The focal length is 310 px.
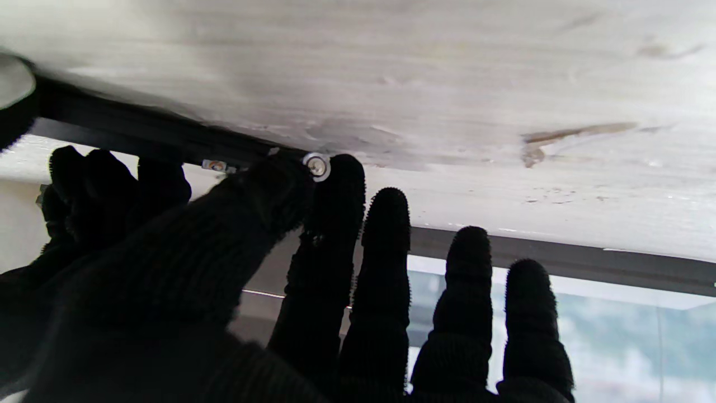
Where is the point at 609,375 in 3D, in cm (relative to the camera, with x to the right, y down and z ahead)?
(41.3, 28.1, 49.2)

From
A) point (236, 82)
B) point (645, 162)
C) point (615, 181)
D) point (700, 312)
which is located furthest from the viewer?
point (700, 312)

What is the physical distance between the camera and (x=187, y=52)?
0.07 metres

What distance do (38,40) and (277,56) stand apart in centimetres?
6.0

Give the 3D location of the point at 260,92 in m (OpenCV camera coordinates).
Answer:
(-0.027, -0.031, 0.086)

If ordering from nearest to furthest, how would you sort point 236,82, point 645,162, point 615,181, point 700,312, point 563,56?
point 563,56
point 236,82
point 645,162
point 615,181
point 700,312

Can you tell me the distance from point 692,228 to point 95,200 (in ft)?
1.17

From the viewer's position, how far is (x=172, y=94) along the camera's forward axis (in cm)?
9.4

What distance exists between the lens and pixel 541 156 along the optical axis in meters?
0.11

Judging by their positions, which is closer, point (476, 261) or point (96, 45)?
point (96, 45)

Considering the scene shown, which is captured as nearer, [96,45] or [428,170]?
[96,45]

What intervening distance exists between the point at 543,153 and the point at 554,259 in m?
0.51

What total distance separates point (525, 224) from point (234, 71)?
0.30m

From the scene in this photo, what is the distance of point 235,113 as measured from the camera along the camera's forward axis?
0.340 feet

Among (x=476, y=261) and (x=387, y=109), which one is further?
(x=476, y=261)

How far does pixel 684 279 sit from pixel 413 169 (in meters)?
0.64

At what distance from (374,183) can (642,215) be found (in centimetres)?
16.8

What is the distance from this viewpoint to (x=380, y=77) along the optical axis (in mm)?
72

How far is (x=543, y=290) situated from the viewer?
0.12 m

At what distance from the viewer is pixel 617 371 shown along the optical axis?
49.1cm

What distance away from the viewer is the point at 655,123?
7.7 centimetres

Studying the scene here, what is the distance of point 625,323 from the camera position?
50.1cm

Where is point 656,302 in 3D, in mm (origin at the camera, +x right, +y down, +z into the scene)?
(501, 165, 501)
